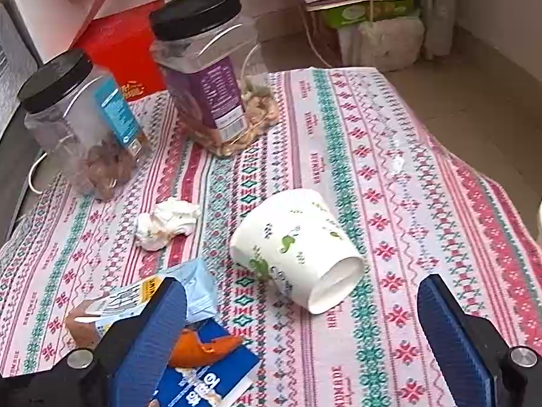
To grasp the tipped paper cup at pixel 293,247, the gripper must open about 10cm.
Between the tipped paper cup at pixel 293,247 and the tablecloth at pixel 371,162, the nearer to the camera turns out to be the tipped paper cup.
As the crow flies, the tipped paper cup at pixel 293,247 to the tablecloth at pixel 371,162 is 14cm.
